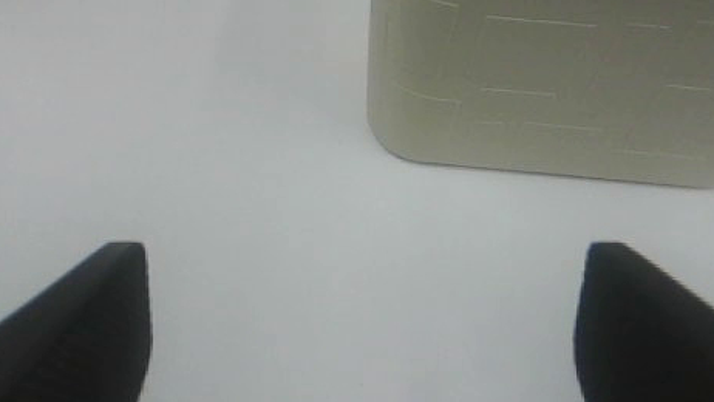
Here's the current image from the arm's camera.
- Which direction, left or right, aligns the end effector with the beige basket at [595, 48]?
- Right.
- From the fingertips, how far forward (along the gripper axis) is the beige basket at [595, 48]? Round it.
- 21 centimetres.
